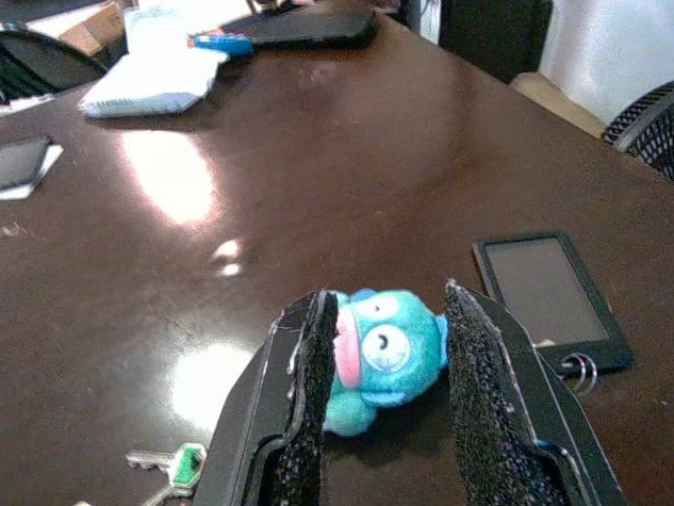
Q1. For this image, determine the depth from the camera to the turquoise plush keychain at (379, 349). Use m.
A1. approximately 0.216 m

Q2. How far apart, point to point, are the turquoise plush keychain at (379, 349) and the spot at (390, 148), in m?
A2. approximately 0.222 m

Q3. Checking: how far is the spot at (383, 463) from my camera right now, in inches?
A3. approximately 8.6 in

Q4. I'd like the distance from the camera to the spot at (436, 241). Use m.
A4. approximately 0.310 m

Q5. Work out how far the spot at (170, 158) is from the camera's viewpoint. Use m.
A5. approximately 0.426 m

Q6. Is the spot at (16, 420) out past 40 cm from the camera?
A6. no

